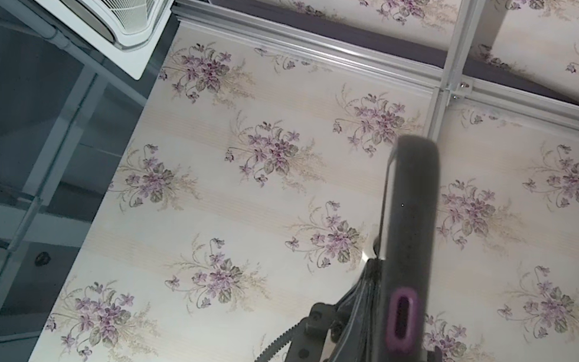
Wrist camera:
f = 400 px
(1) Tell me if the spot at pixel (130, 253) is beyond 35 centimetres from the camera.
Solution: Yes
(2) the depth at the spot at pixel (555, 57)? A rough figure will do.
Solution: 59 centimetres
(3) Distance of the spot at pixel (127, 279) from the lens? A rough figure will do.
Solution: 79 centimetres
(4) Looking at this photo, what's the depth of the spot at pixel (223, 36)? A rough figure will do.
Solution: 86 centimetres
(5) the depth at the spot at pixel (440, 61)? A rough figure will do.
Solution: 72 centimetres
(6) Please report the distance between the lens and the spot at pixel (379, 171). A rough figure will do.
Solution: 73 centimetres
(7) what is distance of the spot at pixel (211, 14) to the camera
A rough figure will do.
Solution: 85 centimetres
